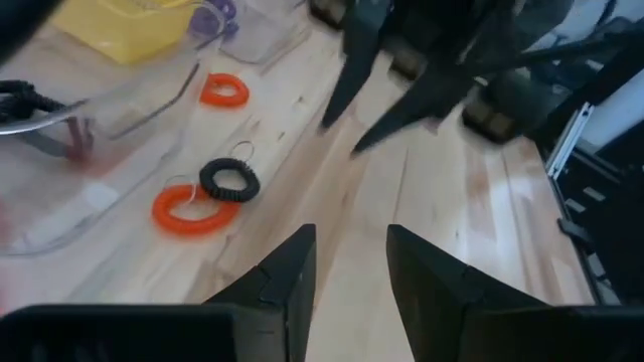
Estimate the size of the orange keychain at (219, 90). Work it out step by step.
Actual span: about 4.7 cm
Opposite edges: (202, 90), (249, 90)
Span in the image = 249 - 202 = 47 px
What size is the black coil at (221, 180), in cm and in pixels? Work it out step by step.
Actual span: about 4.8 cm
Opposite edges: (199, 180), (258, 180)
Span in the image = 258 - 199 = 59 px
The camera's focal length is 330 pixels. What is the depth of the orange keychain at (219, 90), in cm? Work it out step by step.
Depth = focal length * actual span / span in the image = 330 * 4.7 / 47 = 33.0 cm
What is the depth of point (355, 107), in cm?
43.3
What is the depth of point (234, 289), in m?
0.064
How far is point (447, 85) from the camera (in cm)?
20.2
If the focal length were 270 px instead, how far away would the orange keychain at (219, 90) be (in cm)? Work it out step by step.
Depth = focal length * actual span / span in the image = 270 * 4.7 / 47 = 27.0 cm
